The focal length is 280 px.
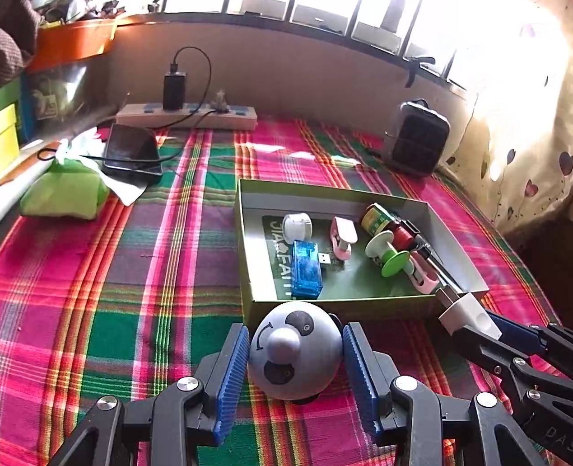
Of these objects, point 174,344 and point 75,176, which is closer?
point 174,344

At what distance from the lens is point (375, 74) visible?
1.800ft

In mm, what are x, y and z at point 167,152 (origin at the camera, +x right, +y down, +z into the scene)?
(-165, -115, 353)

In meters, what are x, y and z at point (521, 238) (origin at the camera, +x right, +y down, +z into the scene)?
(0.649, -0.003, 0.569)

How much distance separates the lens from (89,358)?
0.14m

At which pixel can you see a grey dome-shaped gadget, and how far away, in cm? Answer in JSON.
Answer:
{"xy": [295, 351], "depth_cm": 10.1}

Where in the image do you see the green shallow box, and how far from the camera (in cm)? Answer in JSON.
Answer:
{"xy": [249, 277], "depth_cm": 17.1}

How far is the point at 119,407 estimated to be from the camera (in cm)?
5.9

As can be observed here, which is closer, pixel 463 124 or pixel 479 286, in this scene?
pixel 479 286

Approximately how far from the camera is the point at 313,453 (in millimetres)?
124

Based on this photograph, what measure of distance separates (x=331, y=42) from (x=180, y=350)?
2.048 feet

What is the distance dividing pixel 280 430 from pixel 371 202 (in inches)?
9.92

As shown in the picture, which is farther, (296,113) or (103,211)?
(296,113)

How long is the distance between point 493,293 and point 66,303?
44.9 cm

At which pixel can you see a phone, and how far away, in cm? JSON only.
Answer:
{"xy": [132, 155], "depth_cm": 29.2}

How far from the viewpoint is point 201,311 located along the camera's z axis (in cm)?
18.5

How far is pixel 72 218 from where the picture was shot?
0.725ft

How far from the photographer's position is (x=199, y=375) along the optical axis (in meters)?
0.08

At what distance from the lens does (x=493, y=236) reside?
399mm

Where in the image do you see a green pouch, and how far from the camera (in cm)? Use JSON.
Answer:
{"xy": [64, 193], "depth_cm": 19.7}

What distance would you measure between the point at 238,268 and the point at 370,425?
174 mm
